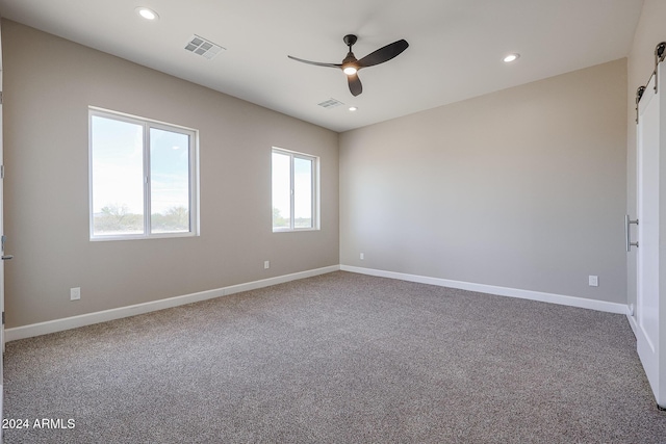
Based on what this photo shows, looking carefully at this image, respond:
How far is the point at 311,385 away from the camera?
2031 millimetres

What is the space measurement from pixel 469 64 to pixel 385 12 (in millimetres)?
1452

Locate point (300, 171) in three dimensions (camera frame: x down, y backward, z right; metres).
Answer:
(-0.99, -5.76, -0.63)

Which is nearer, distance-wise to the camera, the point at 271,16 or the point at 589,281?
the point at 271,16

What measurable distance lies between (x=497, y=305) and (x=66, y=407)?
166 inches

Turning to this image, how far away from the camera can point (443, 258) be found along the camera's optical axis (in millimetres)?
4855

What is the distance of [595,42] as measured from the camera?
9.95 ft

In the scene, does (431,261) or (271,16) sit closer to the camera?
(271,16)

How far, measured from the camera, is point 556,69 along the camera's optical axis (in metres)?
3.62

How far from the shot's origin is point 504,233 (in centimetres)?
426

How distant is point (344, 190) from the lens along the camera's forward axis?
626cm

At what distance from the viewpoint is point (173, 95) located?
381 cm

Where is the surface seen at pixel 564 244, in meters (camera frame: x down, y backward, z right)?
(0.29, -3.79, 2.94)

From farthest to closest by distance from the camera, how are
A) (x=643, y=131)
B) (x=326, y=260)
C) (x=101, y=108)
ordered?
1. (x=326, y=260)
2. (x=101, y=108)
3. (x=643, y=131)

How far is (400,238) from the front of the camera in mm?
5387

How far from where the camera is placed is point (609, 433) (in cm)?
156

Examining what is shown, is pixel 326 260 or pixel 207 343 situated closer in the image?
pixel 207 343

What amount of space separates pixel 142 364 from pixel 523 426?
2.62 m

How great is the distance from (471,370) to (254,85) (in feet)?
13.5

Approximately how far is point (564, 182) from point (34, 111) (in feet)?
19.2

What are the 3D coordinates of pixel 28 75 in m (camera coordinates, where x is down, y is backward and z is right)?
(-1.38, -2.79, -2.85)

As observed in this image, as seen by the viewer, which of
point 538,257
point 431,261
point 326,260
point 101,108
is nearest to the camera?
point 101,108

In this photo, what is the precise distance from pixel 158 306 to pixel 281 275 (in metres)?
1.98
